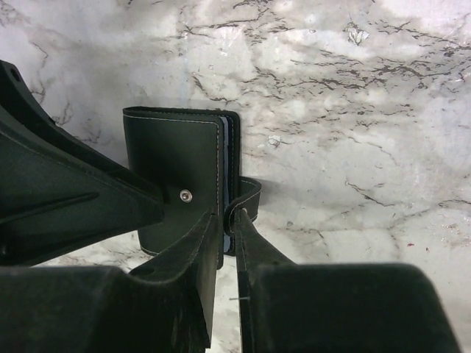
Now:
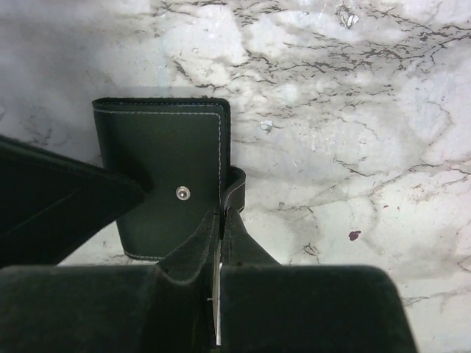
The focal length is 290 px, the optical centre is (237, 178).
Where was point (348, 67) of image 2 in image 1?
[359, 84]
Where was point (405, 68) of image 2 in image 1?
[426, 86]
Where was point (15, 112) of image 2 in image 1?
[78, 115]
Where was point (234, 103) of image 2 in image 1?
[244, 116]
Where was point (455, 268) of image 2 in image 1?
out of view
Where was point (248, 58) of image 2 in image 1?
[257, 74]
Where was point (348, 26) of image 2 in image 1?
[357, 42]
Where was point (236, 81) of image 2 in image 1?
[246, 95]
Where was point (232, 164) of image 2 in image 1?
[242, 175]
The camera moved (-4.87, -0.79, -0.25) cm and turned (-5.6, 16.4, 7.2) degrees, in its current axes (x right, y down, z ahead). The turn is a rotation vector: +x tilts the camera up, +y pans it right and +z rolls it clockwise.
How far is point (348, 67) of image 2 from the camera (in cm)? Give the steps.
Same point in image 1: (359, 84)
Lens distortion: small
With the camera's turn undone = (359, 84) rotated by (5.6, -16.4, -7.2) degrees = (259, 50)
Disparity in x = 259 − 348 = -89 px
Pixels from centre = 259 − 237 = 22 px
Depth = (focal length × move right − pixels from centre × move ahead) ÷ disparity = (290 × (-4.87) − 22 × (-0.25)) ÷ (-89) = (-1412.3 − (-5.5)) ÷ (-89) = -1406.8 ÷ (-89) = 15.8 cm
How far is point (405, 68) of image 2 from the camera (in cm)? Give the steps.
Same point in image 1: (426, 86)
Lens distortion: small
With the camera's turn undone = (426, 86) rotated by (5.6, -16.4, -7.2) degrees = (316, 51)
Disparity in x = 316 − 405 = -89 px
Pixels from centre = 316 − 237 = 79 px
Depth = (focal length × move right − pixels from centre × move ahead) ÷ disparity = (290 × (-4.87) − 79 × (-0.25)) ÷ (-89) = (-1412.3 − (-19.75)) ÷ (-89) = -1392.55 ÷ (-89) = 15.6 cm
